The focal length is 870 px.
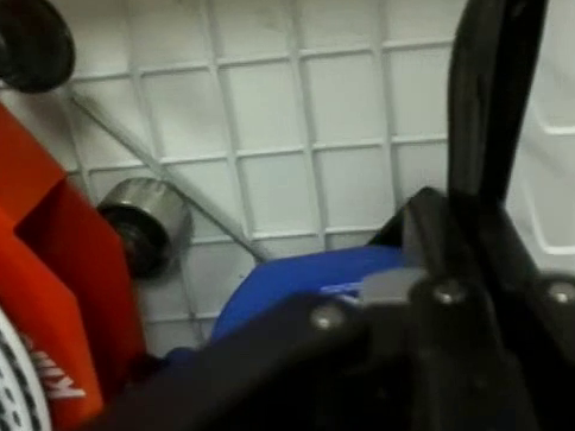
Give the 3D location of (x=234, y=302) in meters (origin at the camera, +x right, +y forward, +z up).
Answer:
(-0.024, 0.394, -0.039)

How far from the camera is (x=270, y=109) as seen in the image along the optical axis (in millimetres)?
385

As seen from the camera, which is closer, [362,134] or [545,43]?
[545,43]

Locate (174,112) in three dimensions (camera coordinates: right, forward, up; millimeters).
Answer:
(-51, 388, 47)

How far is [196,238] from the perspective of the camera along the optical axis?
421 millimetres

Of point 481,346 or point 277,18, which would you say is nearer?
point 481,346

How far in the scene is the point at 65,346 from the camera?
0.366 meters

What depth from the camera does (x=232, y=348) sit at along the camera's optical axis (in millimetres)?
114

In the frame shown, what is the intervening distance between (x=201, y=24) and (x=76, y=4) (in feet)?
0.175

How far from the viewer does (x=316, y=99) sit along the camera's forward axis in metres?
0.381

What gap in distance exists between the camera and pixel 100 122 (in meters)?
0.390

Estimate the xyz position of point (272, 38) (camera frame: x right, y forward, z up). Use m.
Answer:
(-0.006, 0.367, 0.076)

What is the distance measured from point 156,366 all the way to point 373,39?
0.192m

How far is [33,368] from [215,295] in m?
0.105

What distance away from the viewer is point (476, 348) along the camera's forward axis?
108 mm

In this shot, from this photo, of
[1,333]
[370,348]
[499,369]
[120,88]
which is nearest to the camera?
[499,369]

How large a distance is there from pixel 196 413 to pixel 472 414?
0.031m

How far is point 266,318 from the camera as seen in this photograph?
121mm

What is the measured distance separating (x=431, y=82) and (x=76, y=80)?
0.509 feet

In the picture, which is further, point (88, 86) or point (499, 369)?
point (88, 86)

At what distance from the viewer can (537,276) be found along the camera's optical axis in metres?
0.135

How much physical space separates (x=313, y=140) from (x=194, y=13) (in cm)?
7.8

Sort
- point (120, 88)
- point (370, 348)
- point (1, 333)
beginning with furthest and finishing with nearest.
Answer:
point (120, 88)
point (1, 333)
point (370, 348)
